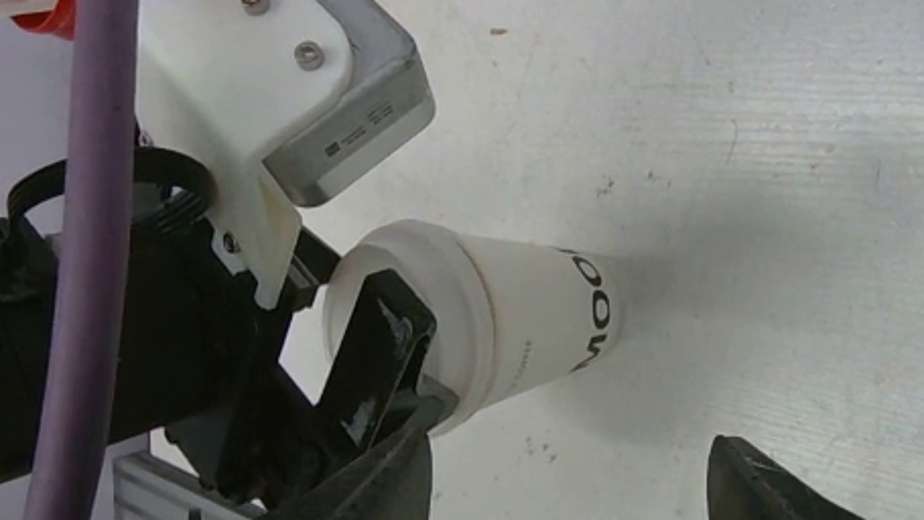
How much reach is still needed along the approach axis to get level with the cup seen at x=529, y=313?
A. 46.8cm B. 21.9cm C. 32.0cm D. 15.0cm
D

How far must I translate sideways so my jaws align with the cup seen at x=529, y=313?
Left 1.9cm.

